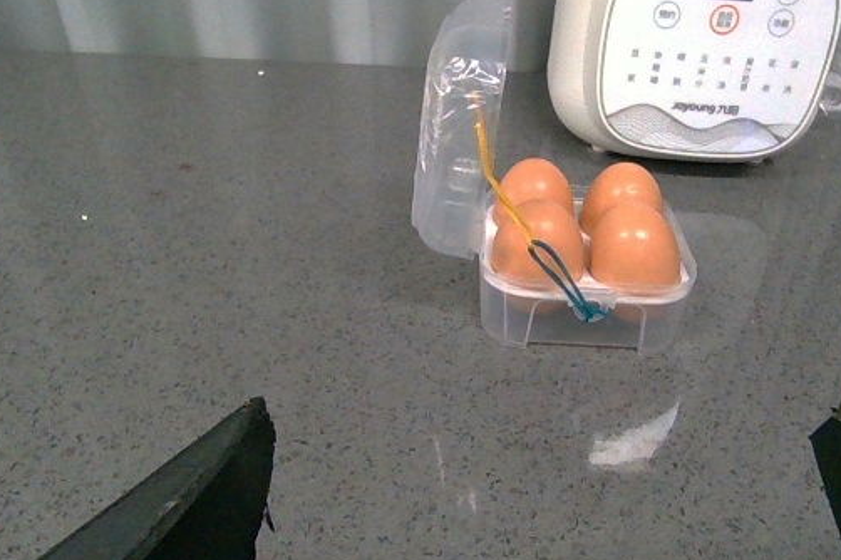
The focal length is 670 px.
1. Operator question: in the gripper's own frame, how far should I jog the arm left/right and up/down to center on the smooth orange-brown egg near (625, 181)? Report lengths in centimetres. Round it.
Right 6 centimetres, down 5 centimetres
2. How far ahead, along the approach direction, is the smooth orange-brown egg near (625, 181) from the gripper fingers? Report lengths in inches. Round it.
9 inches
